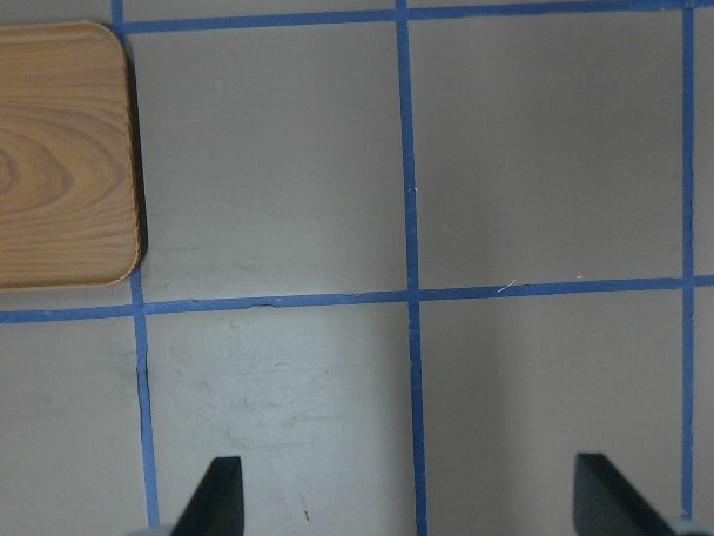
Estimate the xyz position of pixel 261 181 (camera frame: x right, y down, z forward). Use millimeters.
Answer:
(-83, -75, 470)

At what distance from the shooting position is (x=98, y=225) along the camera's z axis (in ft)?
1.55

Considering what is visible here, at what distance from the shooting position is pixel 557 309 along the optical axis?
1.555 ft

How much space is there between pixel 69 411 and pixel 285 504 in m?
0.21

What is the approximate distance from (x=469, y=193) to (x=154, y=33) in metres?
0.30

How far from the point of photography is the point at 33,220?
18.58 inches

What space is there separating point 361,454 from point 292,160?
266 mm

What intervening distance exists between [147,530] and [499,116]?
48.2 cm

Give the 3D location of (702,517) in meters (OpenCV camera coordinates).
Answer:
(0.314, 0.227, 0.485)

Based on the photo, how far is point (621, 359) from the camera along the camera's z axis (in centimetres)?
47.6

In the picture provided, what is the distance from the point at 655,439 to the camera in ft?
1.58

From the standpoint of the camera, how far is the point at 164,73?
1.527 ft

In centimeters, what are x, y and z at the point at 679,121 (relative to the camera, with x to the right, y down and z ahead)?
(27.7, -12.6, 46.3)

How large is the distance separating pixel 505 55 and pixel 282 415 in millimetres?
367

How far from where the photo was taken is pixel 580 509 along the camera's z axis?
14.2 cm

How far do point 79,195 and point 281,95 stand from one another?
0.19m

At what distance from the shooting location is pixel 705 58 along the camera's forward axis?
1.505 feet

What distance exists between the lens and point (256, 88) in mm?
465
